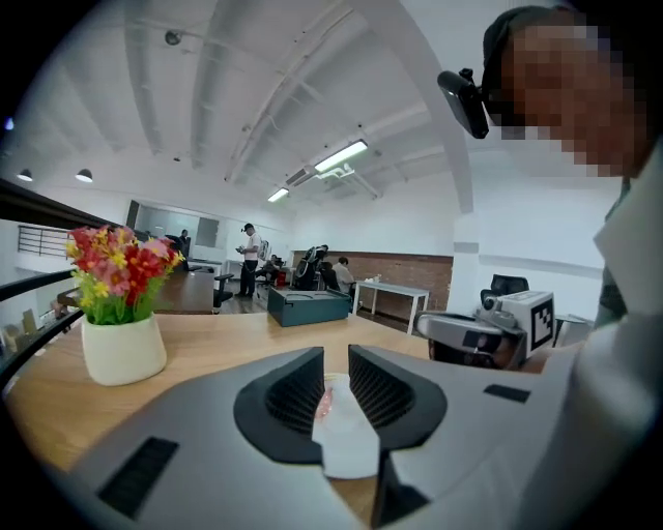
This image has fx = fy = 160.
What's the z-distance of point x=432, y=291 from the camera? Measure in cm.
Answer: I'd say 265.9 cm.
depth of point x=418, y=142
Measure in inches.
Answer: 80.3 in from the camera.
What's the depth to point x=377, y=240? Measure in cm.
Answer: About 343.3 cm.
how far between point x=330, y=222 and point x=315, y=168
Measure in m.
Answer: The distance is about 1.857 m.
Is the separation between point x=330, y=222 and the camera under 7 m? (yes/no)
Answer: Yes
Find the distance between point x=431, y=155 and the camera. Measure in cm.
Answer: Roughly 220.4 cm.
